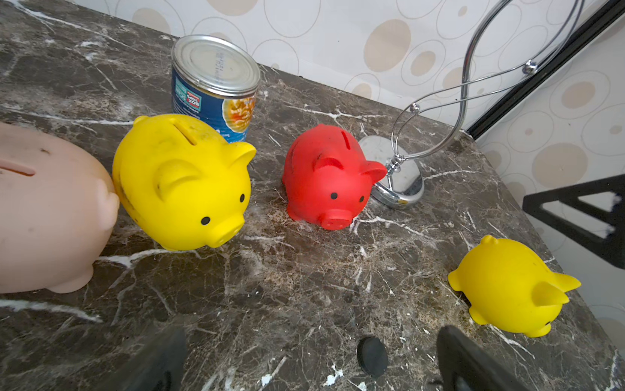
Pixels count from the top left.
Query: Which has the larger depth value, the loose black plug at (371,357) or the point at (428,3)?
Result: point at (428,3)
Query: The blue-labelled tin can at (215,86) nearer to the lens than the point at (306,273)? (yes/no)
Result: yes
Query: Given the point at (466,135) and the point at (552,301), return the one farther from the camera.
Result: point at (466,135)
Query: Is the point at (520,217) further away from the camera than the point at (354,272)? (yes/no)
Result: yes
Query: Depth reading at the point at (319,127) (metres)? Digits only.
Result: 0.293
Query: The loose black plug at (371,357) from the point at (520,217), distance (metres)? Digits only.
Result: 0.560
Query: how far away is the point at (552,301) from the blue-labelled tin can at (215,86)
Measure in metres. Digits only.
Result: 0.410
